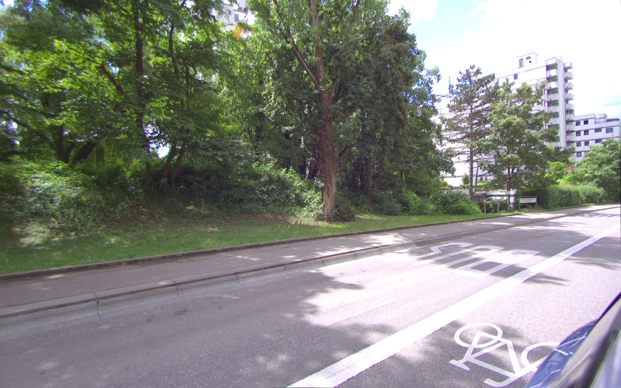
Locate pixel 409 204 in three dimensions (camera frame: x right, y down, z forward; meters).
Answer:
(6.86, 0.88, 21.32)

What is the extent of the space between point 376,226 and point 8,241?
34.5ft

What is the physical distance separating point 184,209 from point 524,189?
26980mm

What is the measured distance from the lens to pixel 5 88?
8399 millimetres

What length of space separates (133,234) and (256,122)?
12635 mm

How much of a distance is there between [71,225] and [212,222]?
413 centimetres

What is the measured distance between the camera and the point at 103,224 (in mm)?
10056

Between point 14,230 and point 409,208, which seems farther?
point 409,208

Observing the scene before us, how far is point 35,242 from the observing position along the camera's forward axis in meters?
8.29

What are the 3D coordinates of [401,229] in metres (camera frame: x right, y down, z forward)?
(3.42, 1.34, 11.56)

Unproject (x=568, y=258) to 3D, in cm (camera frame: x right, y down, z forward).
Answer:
(581, 146, 711)

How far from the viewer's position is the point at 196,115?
1240cm

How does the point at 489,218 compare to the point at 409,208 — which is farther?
the point at 409,208

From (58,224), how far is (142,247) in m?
4.24

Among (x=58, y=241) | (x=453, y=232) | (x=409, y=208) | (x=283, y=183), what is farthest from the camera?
(x=409, y=208)

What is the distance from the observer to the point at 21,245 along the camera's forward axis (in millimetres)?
8010

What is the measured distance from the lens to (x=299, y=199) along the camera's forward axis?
1542 cm

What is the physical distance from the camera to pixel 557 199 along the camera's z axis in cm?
2601

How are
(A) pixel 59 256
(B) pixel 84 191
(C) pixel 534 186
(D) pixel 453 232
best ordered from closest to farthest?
(A) pixel 59 256 < (D) pixel 453 232 < (B) pixel 84 191 < (C) pixel 534 186

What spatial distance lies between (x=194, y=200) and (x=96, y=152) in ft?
44.1

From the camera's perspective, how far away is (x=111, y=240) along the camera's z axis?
343 inches

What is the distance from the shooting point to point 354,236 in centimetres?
970

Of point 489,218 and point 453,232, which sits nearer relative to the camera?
point 453,232
